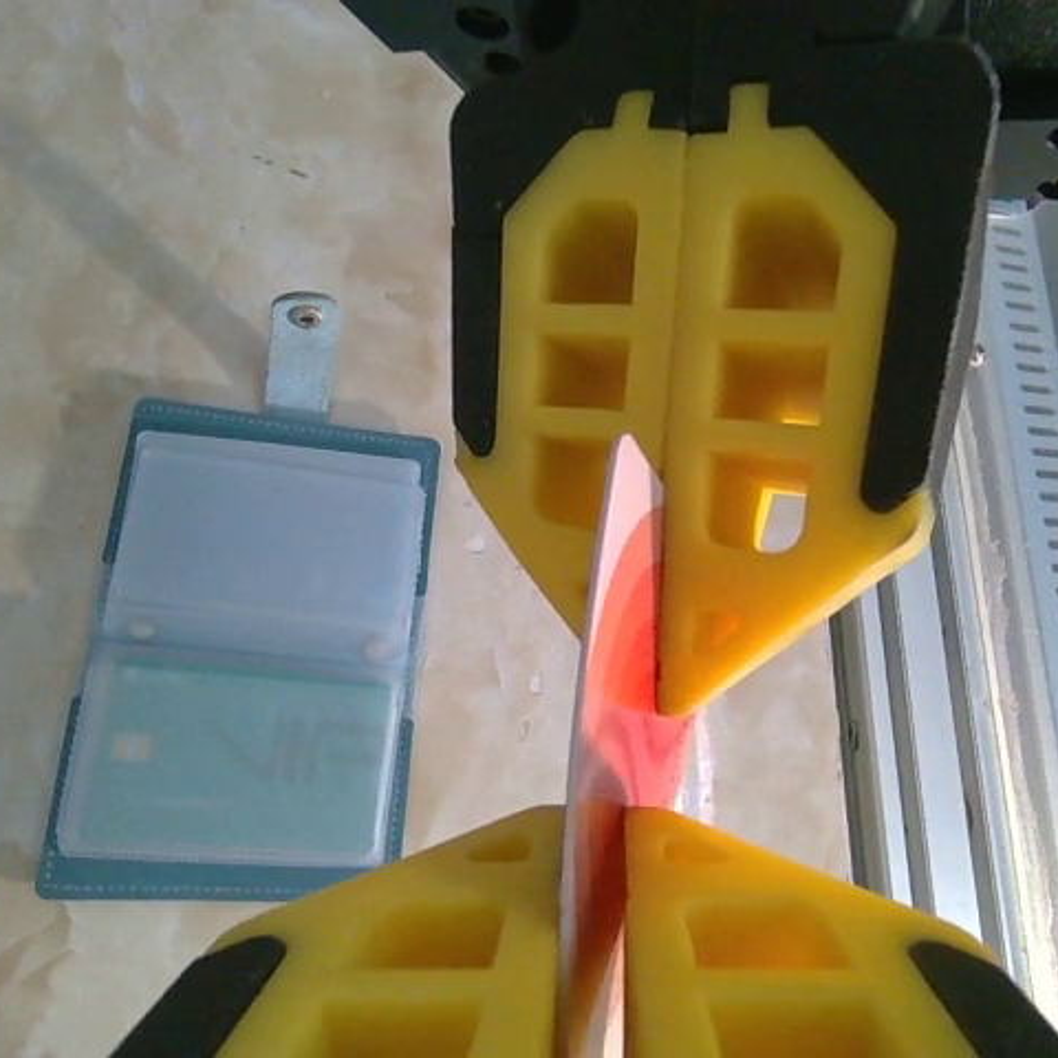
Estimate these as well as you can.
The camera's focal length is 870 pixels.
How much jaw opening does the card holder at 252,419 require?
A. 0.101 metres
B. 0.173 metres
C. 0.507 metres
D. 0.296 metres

A

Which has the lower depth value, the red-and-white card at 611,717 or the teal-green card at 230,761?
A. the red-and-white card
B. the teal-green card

A

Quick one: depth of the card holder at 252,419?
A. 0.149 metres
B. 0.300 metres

B

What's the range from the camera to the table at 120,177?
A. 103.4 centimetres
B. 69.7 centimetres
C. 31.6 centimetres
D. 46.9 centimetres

C

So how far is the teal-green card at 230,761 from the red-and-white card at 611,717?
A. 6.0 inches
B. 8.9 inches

B

